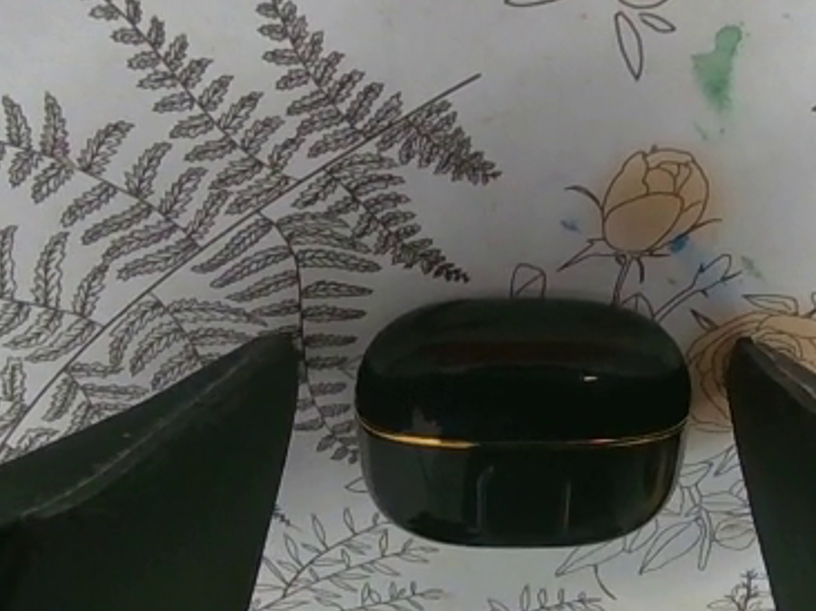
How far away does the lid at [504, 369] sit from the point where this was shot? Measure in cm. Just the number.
13.2
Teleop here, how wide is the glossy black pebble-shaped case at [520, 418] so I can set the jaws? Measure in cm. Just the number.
5.3
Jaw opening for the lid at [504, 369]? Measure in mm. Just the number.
22
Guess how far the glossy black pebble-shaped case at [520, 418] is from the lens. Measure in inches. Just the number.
5.4
